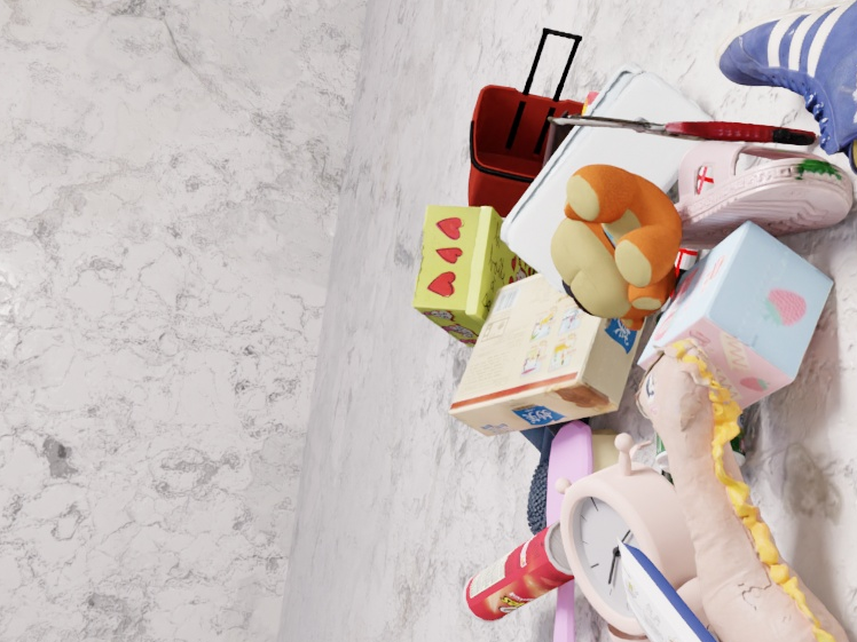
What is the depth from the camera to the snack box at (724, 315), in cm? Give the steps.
Edges: (811, 263), (740, 406)
Actual size across the view ≈ 11.2 cm
Size in pixels = √((811 - 740)² + (406 - 263)²) = 160 px
Focal length ≈ 1050 px
Depth = focal length × actual size / size in pixels = 1050 × 11.2 / 160 = 73.5 cm
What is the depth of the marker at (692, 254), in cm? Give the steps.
Edges: (707, 167), (680, 285)
Actual size across the view ≈ 10.5 cm
Size in pixels = √((707 - 680)² + (285 - 167)²) = 121 px
Depth = focal length × actual size / size in pixels = 1050 × 10.5 / 121 = 91.1 cm
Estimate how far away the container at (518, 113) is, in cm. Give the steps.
Edges: (581, 36), (468, 202)
Actual size across the view ≈ 21.8 cm
Size in pixels = √((581 - 468)² + (202 - 36)²) = 201 px
Depth = focal length × actual size / size in pixels = 1050 × 21.8 / 201 = 113.9 cm
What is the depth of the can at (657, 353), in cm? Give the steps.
Edges: (663, 311), (744, 464)
Actual size across the view ≈ 13.4 cm
Size in pixels = √((744 - 663)² + (464 - 311)²) = 173 px
Depth = focal length × actual size / size in pixels = 1050 × 13.4 / 173 = 81.3 cm
